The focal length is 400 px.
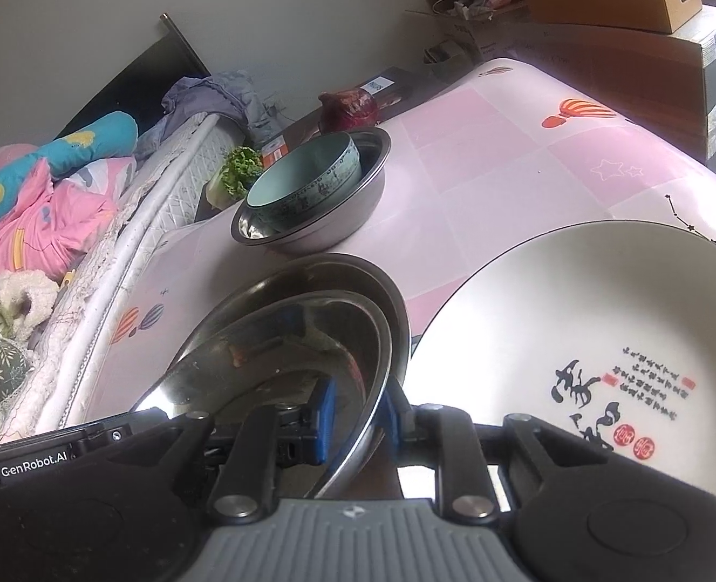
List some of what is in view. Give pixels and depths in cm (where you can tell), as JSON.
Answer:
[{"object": "white printed plate", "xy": [619, 353], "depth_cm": 15.9}, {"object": "teal bowl", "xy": [306, 180]}, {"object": "steel bowl", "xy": [349, 207], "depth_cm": 31.7}]

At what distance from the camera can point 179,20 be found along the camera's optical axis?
141.2 cm

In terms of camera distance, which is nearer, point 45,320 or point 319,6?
point 45,320

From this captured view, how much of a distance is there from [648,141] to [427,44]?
1.71 metres

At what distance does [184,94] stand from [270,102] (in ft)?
1.45

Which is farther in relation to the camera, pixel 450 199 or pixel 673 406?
pixel 450 199

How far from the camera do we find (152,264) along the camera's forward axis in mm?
573

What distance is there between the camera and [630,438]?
13.2cm

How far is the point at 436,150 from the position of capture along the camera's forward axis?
380 millimetres

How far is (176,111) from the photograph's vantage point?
4.350 feet

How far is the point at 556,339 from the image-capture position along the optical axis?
18.3 centimetres

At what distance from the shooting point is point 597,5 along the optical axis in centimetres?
57.7

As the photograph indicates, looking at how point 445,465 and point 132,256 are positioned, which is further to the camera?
point 132,256

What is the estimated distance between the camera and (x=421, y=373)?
0.594 feet

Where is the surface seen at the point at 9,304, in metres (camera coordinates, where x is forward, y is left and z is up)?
(0.563, 0.675, -0.026)

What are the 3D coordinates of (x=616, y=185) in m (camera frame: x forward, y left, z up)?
(0.233, -0.181, 0.074)

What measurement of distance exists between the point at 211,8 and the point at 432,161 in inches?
67.35

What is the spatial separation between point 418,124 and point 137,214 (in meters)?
0.67
